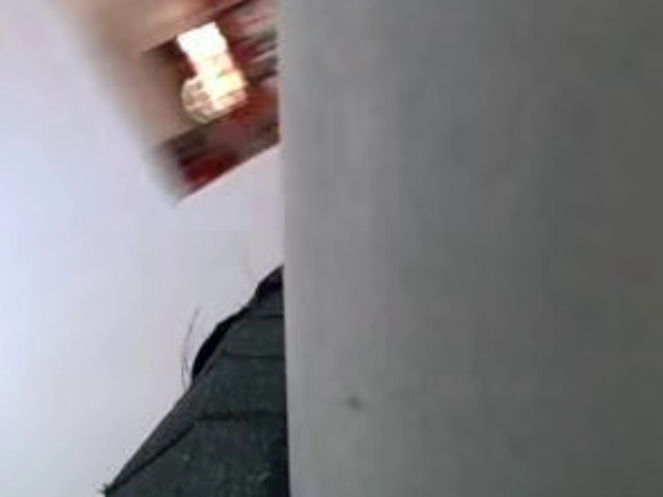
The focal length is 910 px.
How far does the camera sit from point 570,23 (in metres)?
0.047

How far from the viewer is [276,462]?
2.57 inches

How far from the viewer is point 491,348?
0.051 meters

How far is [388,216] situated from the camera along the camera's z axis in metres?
0.053

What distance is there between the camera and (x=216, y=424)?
0.070 meters

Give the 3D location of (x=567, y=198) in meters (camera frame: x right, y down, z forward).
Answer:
(0.013, -0.003, 0.050)

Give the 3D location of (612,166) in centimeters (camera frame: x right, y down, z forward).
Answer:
(1.6, -0.5, 4.9)

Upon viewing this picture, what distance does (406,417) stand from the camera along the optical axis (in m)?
0.053

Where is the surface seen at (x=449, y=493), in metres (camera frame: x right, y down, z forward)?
(0.007, 0.014, 0.053)

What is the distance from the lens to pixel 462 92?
0.165 feet

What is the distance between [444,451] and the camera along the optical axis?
0.171 ft

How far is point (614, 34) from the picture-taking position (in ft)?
0.154
